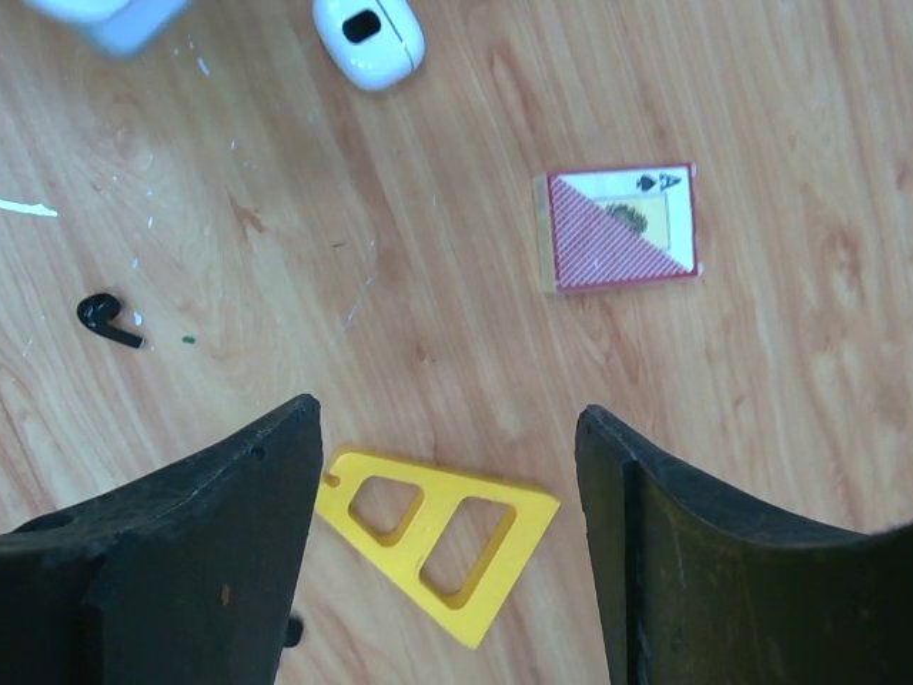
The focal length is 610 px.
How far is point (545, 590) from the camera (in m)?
0.369
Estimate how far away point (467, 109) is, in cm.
33.1
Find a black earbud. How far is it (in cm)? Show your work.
Pixel: (97, 310)
Edge pixels: (87, 298), (137, 347)
Size in pixels = √((137 − 87)² + (347 − 298)²) = 70 px
True size ≈ 3.1 cm
Depth = focal length × true size ÷ size in pixels = 610 × 3.1 ÷ 70 = 27.0 cm
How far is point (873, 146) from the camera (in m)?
0.409
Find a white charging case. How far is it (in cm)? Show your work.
Pixel: (370, 32)
Edge pixels: (325, 45), (424, 45)
Size in pixels = 424 − 325 = 99 px
True size ≈ 4.7 cm
Depth = focal length × true size ÷ size in pixels = 610 × 4.7 ÷ 99 = 29.0 cm
